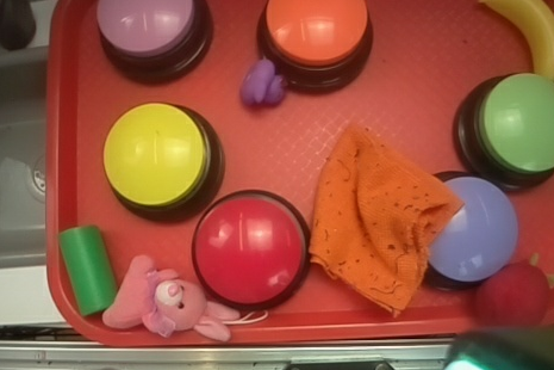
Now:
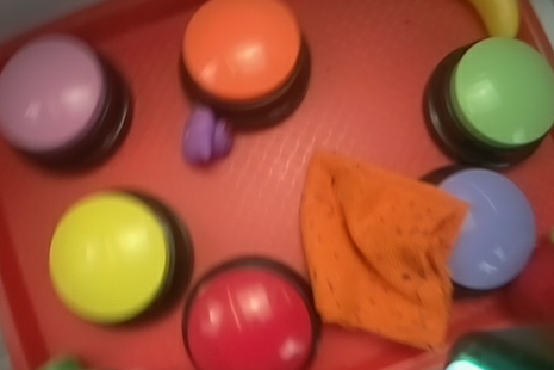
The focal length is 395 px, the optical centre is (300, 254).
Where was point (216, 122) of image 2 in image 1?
[275, 75]
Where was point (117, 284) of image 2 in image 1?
[153, 179]
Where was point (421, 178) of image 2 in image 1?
[433, 174]
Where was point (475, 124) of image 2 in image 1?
[494, 143]
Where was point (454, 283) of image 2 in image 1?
[429, 265]
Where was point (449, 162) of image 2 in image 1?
[462, 170]
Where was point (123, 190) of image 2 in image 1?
[181, 107]
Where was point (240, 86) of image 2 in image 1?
[304, 49]
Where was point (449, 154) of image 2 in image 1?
[465, 164]
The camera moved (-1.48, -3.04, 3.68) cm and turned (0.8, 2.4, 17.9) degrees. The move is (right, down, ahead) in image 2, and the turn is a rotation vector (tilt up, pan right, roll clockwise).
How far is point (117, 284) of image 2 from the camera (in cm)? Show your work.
Same point in image 1: (153, 179)
Lens distortion: small
Corrected for the turn = (153, 179) rotated by (-0.8, -2.4, -17.9) degrees = (119, 235)
Parallax in y = 235 - 284 = -49 px
Pixels from centre = 235 - 254 = -19 px
Depth = (focal length · move down - pixels from centre · move ahead) / parallax = (395 · (-3.04) - (-19) · 3.68) / (-49) = (-1200.8 - (-69.92)) / (-49) = -1130.88 / (-49) = 23.1 cm
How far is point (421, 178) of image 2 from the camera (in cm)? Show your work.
Same point in image 1: (433, 174)
Lens distortion: small
Corrected for the turn = (433, 174) rotated by (-0.8, -2.4, -17.9) degrees = (385, 147)
Parallax in x = 385 - 421 = -36 px
Pixels from centre = 385 - 300 = 85 px
Depth = (focal length · move right - pixels from centre · move ahead) / parallax = (395 · (-1.48) - 85 · 3.68) / (-36) = (-584.6 - 312.8) / (-36) = -897.4 / (-36) = 24.9 cm
